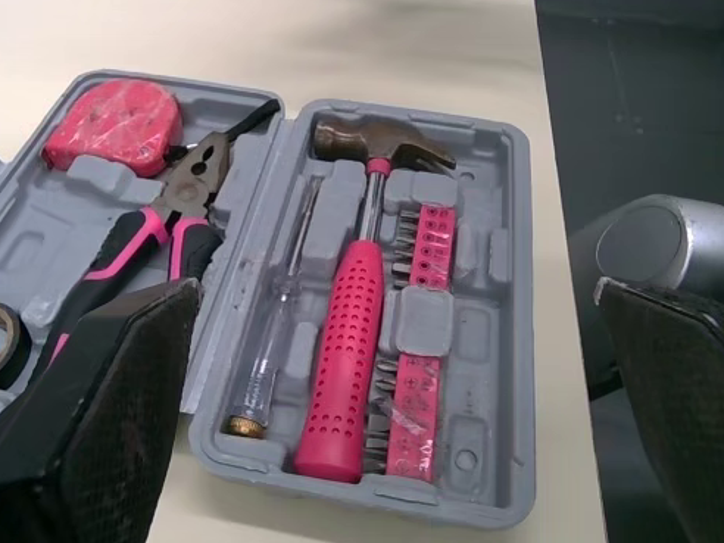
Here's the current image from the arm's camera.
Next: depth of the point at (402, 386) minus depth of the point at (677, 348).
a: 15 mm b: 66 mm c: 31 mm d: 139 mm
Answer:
d: 139 mm
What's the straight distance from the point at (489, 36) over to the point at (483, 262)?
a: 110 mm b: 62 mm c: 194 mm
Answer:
c: 194 mm
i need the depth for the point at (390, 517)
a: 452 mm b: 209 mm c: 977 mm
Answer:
b: 209 mm
